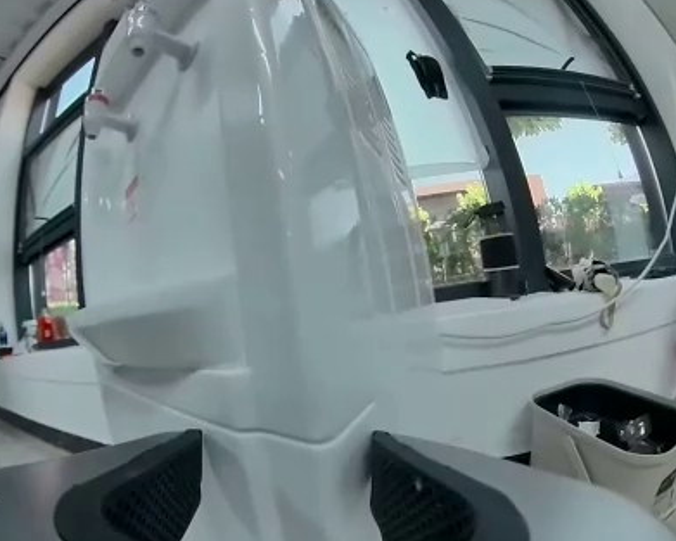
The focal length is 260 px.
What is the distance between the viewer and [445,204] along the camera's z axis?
2.682ft

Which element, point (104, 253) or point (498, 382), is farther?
point (498, 382)

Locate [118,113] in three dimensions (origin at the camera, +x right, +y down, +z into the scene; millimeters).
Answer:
(-242, -199, 221)

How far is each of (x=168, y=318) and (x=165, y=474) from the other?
0.195ft

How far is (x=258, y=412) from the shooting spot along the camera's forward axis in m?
0.08

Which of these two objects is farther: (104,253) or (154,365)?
(104,253)

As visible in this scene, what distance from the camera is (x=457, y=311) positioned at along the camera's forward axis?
1.670 feet

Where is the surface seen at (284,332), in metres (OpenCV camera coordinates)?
(-0.015, 0.018, 0.074)

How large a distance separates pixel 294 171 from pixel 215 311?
5.6cm

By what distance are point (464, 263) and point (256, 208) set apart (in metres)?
0.83

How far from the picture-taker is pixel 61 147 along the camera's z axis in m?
1.01

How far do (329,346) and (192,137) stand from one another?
0.437ft

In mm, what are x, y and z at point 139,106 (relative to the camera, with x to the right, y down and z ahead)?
(-188, -177, 199)

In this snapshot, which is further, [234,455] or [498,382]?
[498,382]

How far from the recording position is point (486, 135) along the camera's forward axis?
2.465 feet

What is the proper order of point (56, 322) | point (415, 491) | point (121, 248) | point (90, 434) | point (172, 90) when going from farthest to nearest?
point (56, 322) → point (90, 434) → point (121, 248) → point (172, 90) → point (415, 491)

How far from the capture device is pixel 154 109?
0.592 feet

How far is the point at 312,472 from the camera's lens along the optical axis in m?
0.07

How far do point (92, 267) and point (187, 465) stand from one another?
0.26 meters

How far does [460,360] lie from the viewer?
0.43 metres

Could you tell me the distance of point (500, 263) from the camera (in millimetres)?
633

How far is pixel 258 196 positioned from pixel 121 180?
239 mm

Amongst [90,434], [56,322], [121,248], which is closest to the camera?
[121,248]
